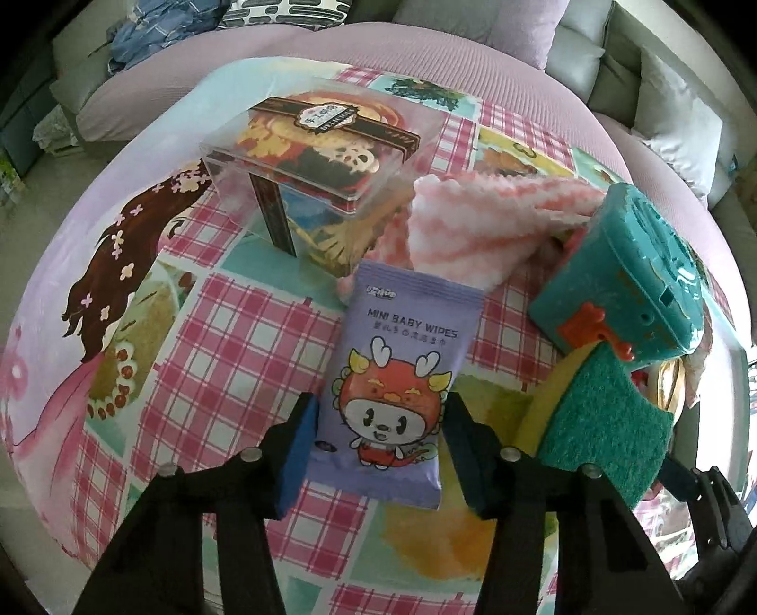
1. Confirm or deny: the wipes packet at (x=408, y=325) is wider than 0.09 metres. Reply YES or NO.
NO
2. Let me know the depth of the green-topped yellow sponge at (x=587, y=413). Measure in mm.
Approximately 98 millimetres.
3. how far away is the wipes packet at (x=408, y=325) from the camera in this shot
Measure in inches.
I'd estimate 4.8 inches.
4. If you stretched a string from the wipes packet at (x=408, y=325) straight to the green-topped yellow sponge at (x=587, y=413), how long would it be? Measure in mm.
It's about 90 millimetres.
